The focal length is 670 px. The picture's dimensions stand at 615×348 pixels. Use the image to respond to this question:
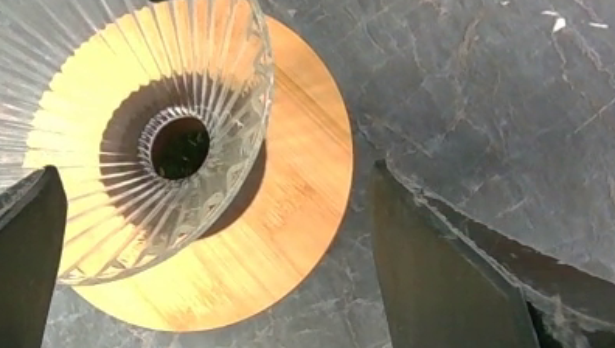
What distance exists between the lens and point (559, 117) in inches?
12.80

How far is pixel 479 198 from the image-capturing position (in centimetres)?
32.2

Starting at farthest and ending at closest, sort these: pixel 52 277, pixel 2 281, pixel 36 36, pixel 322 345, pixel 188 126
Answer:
1. pixel 322 345
2. pixel 188 126
3. pixel 36 36
4. pixel 52 277
5. pixel 2 281

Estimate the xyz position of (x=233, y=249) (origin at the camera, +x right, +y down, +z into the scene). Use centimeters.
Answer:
(-2.6, 2.5, 23.0)

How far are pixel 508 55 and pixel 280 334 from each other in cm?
17.1

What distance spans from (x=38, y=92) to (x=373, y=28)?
18.4 cm

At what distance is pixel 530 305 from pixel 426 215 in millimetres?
37

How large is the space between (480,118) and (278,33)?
12.7 cm

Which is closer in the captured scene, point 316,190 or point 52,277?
point 52,277

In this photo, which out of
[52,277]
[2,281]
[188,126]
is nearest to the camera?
[2,281]

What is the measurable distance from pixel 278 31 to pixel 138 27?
0.054m

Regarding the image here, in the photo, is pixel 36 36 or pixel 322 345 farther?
pixel 322 345

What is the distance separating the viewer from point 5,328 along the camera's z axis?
4.13 inches

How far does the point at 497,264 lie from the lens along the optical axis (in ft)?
0.315

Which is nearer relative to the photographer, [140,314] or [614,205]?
[140,314]

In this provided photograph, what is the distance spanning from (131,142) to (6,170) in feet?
0.148

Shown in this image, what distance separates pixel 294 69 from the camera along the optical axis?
0.783ft

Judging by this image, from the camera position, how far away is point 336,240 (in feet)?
1.058

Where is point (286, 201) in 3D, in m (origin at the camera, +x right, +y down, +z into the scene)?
(-0.008, 0.009, 0.231)

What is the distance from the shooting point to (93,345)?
0.322 meters

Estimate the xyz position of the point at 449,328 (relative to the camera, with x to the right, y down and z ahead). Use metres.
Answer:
(0.020, 0.022, 0.102)

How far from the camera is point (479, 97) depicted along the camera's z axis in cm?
32.9

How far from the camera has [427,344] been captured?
0.374 ft
